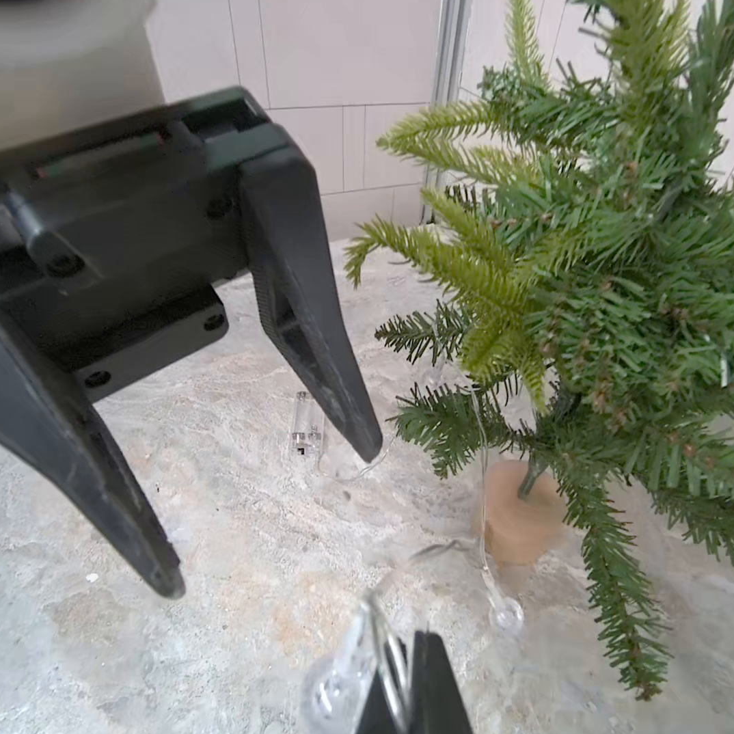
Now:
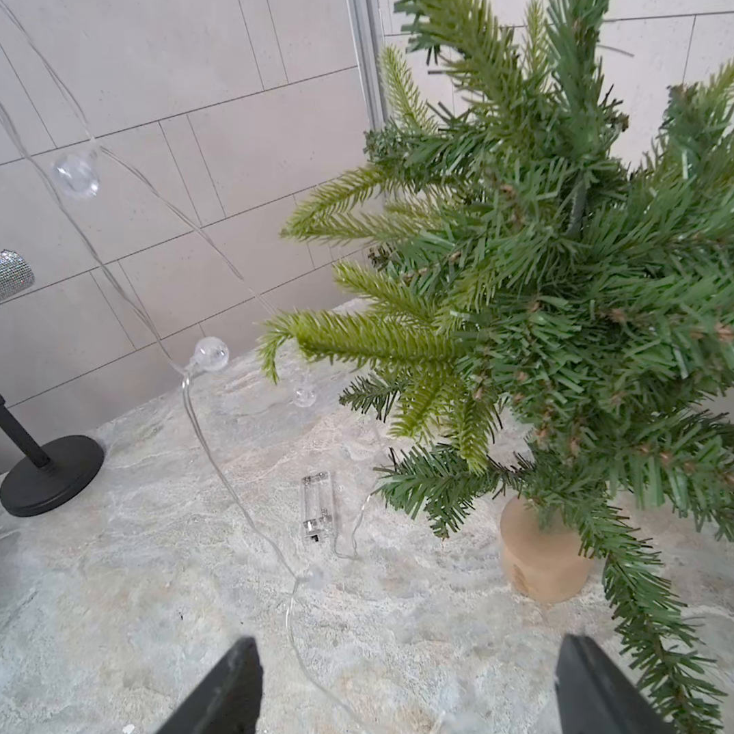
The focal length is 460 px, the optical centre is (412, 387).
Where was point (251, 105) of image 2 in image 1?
out of view
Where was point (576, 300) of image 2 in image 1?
[648, 290]
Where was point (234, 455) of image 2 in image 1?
[232, 352]
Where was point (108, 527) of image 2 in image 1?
hidden
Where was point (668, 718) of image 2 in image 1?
[623, 665]
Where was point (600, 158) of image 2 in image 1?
[702, 166]
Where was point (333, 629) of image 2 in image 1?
[304, 536]
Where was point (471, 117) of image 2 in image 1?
[595, 88]
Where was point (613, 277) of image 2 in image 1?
[681, 280]
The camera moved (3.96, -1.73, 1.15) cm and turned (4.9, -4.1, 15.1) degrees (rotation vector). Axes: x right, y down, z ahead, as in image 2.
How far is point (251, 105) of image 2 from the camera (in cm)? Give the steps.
In image 1: out of view, so can't triangulate
Estimated depth ≈ 64.9 cm
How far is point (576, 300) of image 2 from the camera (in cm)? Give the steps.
In image 1: (648, 290)
Lens distortion: small
Corrected for the turn = (648, 290) rotated by (-4.9, 4.1, -15.1) degrees = (656, 264)
Parallax in x = 656 - 576 = 80 px
Pixels from centre = 656 - 412 = 244 px
Depth = (focal length × move right - pixels from centre × move ahead) / parallax = (460 × 3.96 - 244 × 1.15) / 80 = (1821.6 - 280.6) / 80 = 1541 / 80 = 19.3 cm
